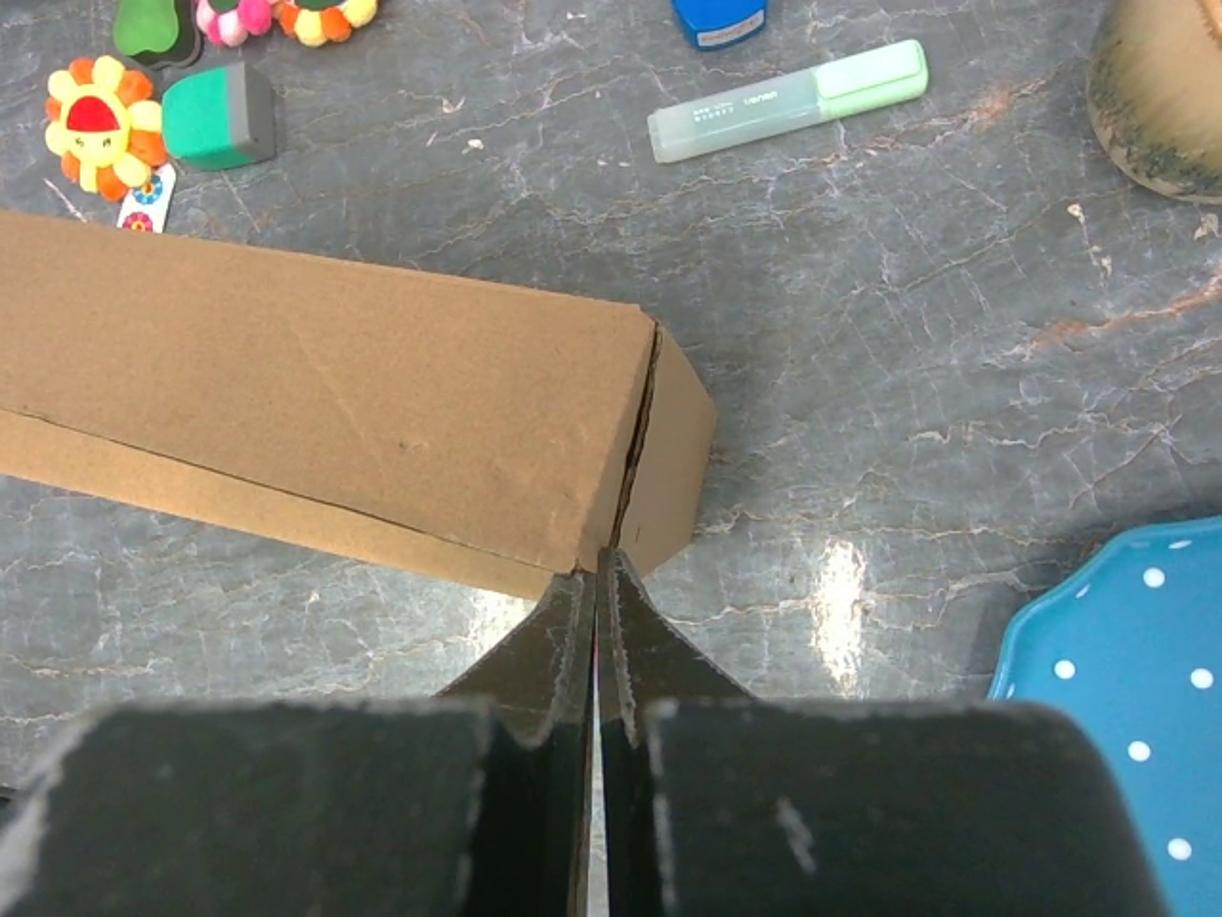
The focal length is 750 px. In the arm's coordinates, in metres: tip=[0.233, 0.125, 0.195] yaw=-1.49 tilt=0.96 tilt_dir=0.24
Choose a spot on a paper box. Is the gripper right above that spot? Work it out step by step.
Paper box: at (468, 430)
Where the gripper would land: (690, 539)
Offset right in the image: about -0.023 m
Offset up in the image: about 0.027 m
Image right, in the arm's axes = (cos(yaw), sin(yaw)) = (cos(-1.49), sin(-1.49)) = (0.081, -0.997)
Image up, in the arm's axes = (-sin(yaw), cos(yaw)) = (0.997, 0.081)
Move = offset right * image right + offset up * image up = -0.023 * (0.081, -0.997) + 0.027 * (0.997, 0.081) = (0.025, 0.025) m
Goal = tip + move = (0.233, 0.125) + (0.025, 0.025) = (0.258, 0.150) m
Distance to move = sqrt(0.025^2 + 0.025^2) = 0.035 m
Lined up (within 0.02 m)? 0.035 >= 0.02, so no
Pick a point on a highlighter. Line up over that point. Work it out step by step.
Highlighter: at (881, 77)
Where the gripper would land: (690, 539)
Offset right in the image: about 0.084 m
Offset up in the image: about 0.190 m
Image right, in the arm's axes = (cos(yaw), sin(yaw)) = (cos(-1.49), sin(-1.49)) = (0.081, -0.997)
Image up, in the arm's axes = (-sin(yaw), cos(yaw)) = (0.997, 0.081)
Move = offset right * image right + offset up * image up = 0.084 * (0.081, -0.997) + 0.190 * (0.997, 0.081) = (0.196, -0.068) m
Goal = tip + move = (0.233, 0.125) + (0.196, -0.068) = (0.429, 0.057) m
Distance to move = sqrt(0.196^2 + (-0.068)^2) = 0.207 m
Lined up before moving (within 0.02 m)? 0.207 >= 0.02, so no
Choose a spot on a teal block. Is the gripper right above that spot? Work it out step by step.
Teal block: at (218, 113)
Where the gripper would land: (690, 539)
Offset right in the image: about -0.227 m
Offset up in the image: about 0.209 m
Image right, in the arm's axes = (cos(yaw), sin(yaw)) = (cos(-1.49), sin(-1.49)) = (0.081, -0.997)
Image up, in the arm's axes = (-sin(yaw), cos(yaw)) = (0.997, 0.081)
Move = offset right * image right + offset up * image up = -0.227 * (0.081, -0.997) + 0.209 * (0.997, 0.081) = (0.190, 0.243) m
Goal = tip + move = (0.233, 0.125) + (0.190, 0.243) = (0.423, 0.368) m
Distance to move = sqrt(0.190^2 + 0.243^2) = 0.308 m
Lined up (within 0.02 m)? 0.308 >= 0.02, so no
